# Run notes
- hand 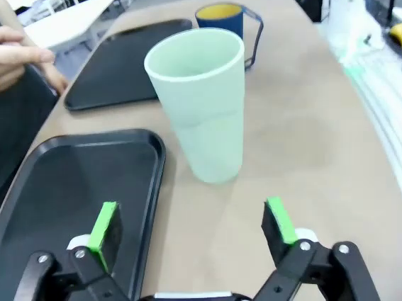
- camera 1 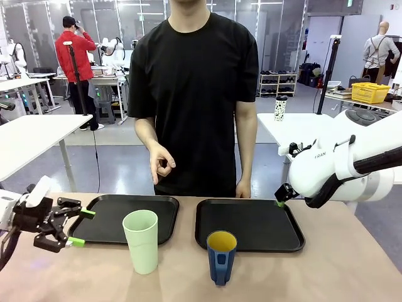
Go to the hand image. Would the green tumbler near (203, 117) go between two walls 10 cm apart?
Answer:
yes
